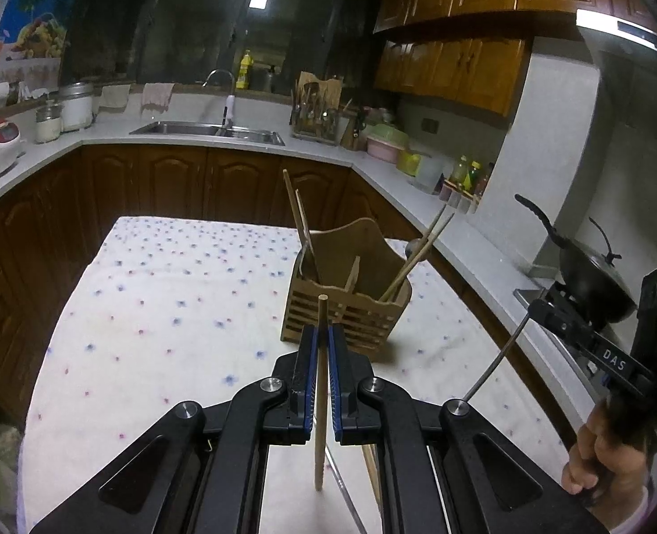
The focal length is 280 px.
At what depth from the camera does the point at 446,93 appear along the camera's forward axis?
1.019m

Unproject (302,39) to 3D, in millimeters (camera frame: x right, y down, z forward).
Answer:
(-167, -1563, 1419)

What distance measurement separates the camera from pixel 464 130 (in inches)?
50.19

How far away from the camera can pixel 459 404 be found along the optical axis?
0.208ft

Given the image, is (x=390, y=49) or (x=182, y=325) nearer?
(x=182, y=325)

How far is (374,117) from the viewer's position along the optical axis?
5.692ft

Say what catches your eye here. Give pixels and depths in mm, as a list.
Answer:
- worktop (162, 290): 386 mm
- wooden holder (345, 312): 344 mm

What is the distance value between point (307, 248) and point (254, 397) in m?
0.246

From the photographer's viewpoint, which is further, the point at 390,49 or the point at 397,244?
the point at 390,49

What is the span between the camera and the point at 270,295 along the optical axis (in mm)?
457

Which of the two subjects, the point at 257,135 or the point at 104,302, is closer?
the point at 104,302

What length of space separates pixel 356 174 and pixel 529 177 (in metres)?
0.813

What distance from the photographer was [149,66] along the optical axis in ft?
3.955

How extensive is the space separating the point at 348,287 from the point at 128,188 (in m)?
1.314

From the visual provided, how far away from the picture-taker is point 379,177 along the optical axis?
1215 millimetres

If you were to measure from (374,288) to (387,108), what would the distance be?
1969 millimetres

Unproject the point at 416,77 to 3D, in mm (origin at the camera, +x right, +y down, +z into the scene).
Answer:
(502, -1047, 1212)

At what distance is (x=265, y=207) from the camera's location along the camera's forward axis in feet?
4.458
